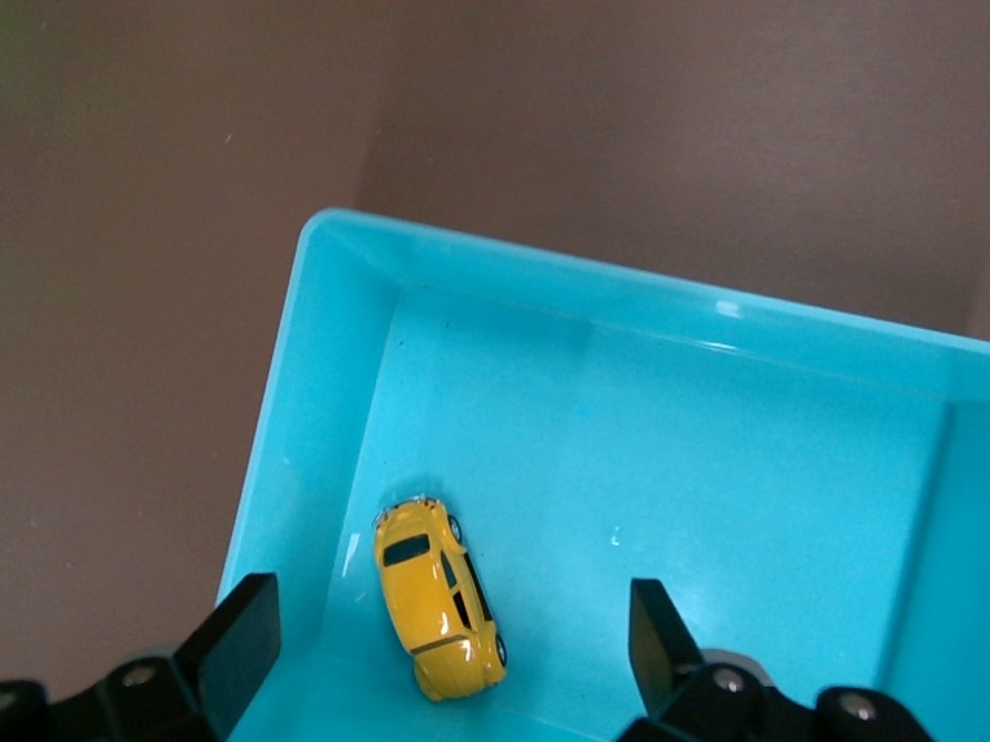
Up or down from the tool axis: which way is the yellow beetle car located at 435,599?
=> Down.
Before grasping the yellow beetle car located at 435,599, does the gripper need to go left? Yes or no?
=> Yes.
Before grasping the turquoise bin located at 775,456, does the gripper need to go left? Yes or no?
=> No.
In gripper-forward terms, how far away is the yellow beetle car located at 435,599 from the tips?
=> 127 millimeters.
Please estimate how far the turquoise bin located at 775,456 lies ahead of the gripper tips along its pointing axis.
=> 145 millimeters.
